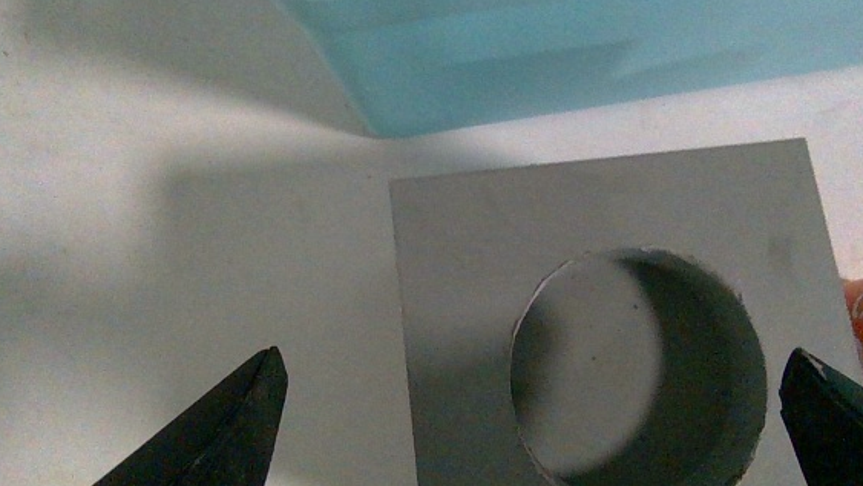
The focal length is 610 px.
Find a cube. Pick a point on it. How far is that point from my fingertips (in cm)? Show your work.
Where the fingertips would meet: pixel (519, 355), depth ≈ 10.2 cm
Cube: pixel (483, 296), depth ≈ 11.9 cm
Forward = object depth - fingertip depth = 11.9 - 10.2 = 1.7 cm
Right of the fingertips ≈ -0.5 cm
Down from the fingertips ≈ -0.8 cm
Straight-line distance = sqrt(forward^2 + right^2 + down^2) = sqrt(1.7^2 + (-0.5)^2 + (-0.8)^2) = 1.9 cm
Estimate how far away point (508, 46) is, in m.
0.14
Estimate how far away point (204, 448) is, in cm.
7.5
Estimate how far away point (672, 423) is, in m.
0.13
